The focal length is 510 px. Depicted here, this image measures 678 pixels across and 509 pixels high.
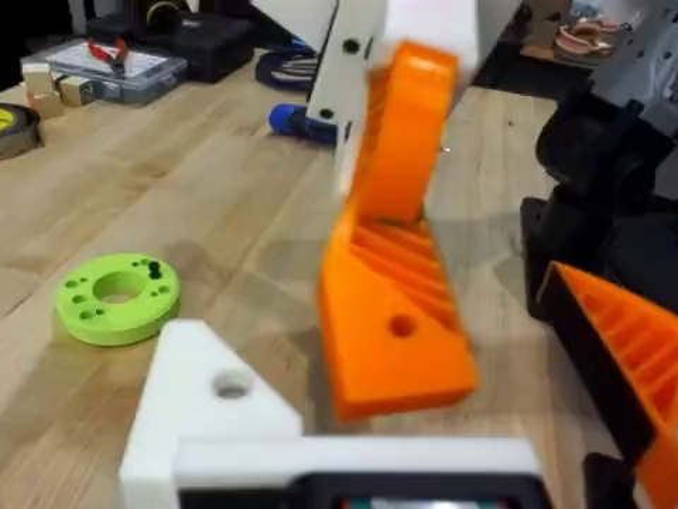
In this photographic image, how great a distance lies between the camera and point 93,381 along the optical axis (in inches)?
12.89

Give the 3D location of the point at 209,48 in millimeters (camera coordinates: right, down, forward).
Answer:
(-191, -303, 749)

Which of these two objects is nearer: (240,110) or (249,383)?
(249,383)

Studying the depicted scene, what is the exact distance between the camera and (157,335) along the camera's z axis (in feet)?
1.201

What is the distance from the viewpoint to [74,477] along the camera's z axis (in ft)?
0.904

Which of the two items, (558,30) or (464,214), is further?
(558,30)

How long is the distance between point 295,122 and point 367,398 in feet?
1.801

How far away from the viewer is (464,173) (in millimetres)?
641

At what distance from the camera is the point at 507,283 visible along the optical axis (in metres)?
0.471

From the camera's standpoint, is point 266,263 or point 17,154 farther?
point 17,154

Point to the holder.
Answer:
[213, 412]

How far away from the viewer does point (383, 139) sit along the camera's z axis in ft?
0.523

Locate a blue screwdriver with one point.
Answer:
(302, 122)

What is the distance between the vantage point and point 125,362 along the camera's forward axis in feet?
1.123

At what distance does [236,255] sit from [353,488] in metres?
0.372

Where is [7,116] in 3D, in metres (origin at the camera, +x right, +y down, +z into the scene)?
(-0.382, -0.159, 0.568)

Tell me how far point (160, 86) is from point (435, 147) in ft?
2.134

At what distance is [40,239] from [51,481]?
0.240m

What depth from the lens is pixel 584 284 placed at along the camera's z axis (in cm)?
17.6
